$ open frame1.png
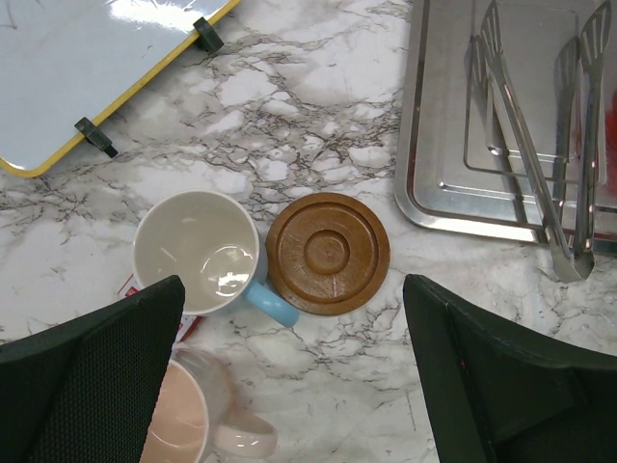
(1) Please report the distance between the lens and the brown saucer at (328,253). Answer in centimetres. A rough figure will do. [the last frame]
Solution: The camera depth at the brown saucer at (328,253) is 33 centimeters.
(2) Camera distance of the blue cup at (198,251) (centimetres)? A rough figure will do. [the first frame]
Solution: The photo places the blue cup at (198,251) at a depth of 32 centimeters.
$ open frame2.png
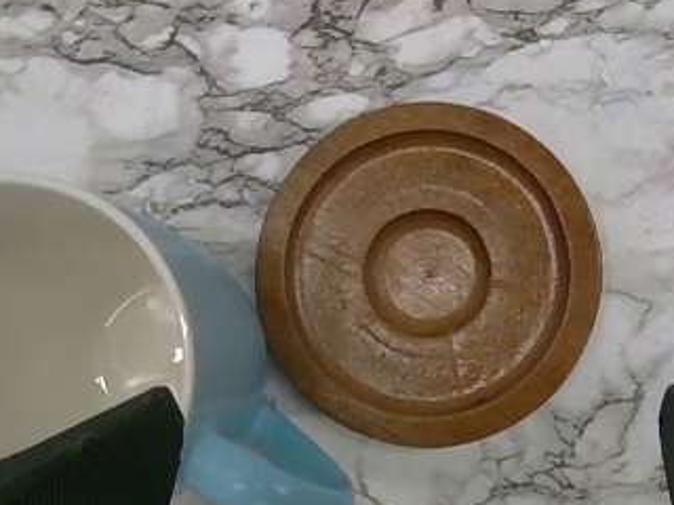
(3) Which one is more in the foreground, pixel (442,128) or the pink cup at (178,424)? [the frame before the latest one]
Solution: Between pixel (442,128) and the pink cup at (178,424), the one closer to the camera is the pink cup at (178,424).
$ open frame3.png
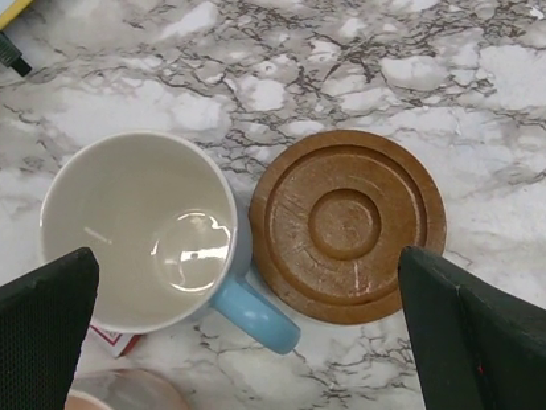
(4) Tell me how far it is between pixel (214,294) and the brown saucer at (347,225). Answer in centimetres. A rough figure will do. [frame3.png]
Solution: Taking depth into account, pixel (214,294) and the brown saucer at (347,225) are 11 centimeters apart.
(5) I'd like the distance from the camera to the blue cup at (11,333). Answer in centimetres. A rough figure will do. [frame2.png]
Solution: The blue cup at (11,333) has a depth from the camera of 24 centimeters.
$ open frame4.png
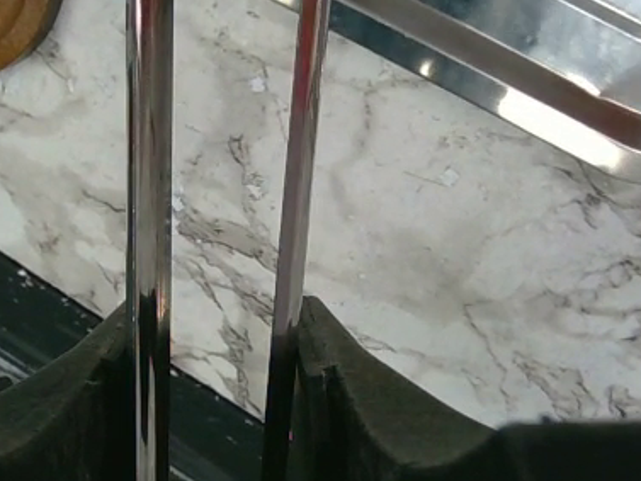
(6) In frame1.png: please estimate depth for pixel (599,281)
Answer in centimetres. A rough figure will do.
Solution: The camera depth at pixel (599,281) is 33 centimeters.
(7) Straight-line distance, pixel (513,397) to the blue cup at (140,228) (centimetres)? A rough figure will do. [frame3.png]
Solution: Pixel (513,397) and the blue cup at (140,228) sit about 23 centimeters from each other.
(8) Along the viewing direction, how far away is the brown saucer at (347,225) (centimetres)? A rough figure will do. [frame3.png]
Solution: The distance from the camera to the brown saucer at (347,225) comes out to 29 centimeters.
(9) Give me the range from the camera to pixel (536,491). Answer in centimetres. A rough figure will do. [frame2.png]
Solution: The distance between the lens and pixel (536,491) is 25 centimeters.
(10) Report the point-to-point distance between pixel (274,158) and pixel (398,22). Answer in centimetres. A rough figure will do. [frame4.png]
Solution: Pixel (398,22) lies at a distance from pixel (274,158) of about 7 centimeters.
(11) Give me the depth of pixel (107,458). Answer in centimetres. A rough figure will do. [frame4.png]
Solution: Looking through the camera, pixel (107,458) is about 9 centimeters away.
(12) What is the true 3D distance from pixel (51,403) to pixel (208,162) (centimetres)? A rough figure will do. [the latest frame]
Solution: Taking depth into account, pixel (51,403) and pixel (208,162) are 21 centimeters apart.
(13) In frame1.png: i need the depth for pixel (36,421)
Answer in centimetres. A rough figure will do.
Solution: Pixel (36,421) appears at a camera distance of 7 centimeters.
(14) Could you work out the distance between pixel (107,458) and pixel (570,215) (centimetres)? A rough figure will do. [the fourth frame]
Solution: The distance from pixel (107,458) to pixel (570,215) is 22 centimeters.
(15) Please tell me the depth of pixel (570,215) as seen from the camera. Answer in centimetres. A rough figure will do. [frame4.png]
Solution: Measured from the camera, pixel (570,215) is 26 centimeters away.
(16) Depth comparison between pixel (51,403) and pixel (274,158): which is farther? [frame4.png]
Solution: Depth comparison of pixel (51,403) and pixel (274,158): the farther is pixel (274,158).
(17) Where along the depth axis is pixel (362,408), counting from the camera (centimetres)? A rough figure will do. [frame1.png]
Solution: The camera is separated from pixel (362,408) by 31 centimeters.
